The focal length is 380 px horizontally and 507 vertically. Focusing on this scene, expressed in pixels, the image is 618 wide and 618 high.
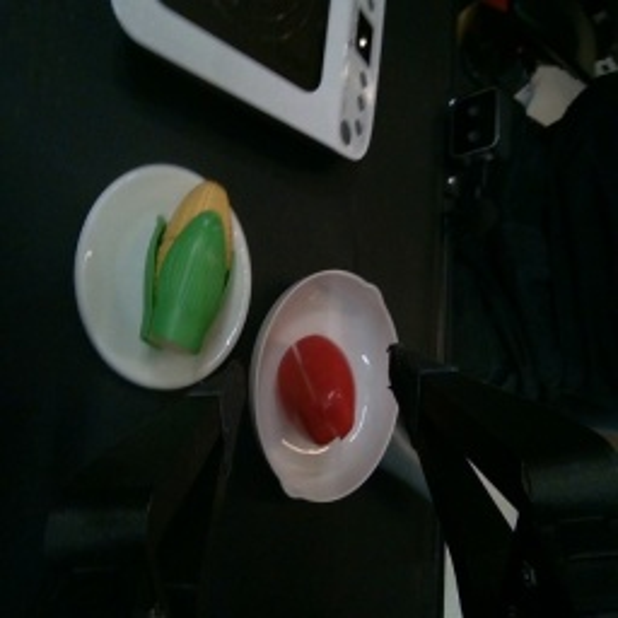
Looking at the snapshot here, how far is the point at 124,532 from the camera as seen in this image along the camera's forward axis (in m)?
0.069

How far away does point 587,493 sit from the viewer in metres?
0.072

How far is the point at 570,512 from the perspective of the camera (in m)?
0.071

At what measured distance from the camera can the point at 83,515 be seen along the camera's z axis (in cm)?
6.9

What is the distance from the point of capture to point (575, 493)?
7.1cm

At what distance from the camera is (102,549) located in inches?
2.69

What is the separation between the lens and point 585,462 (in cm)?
7.3

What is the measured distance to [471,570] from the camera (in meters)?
0.099

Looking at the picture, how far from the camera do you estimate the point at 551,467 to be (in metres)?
0.072

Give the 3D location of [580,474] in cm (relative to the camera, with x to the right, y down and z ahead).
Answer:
(5.2, 2.3, 7.2)
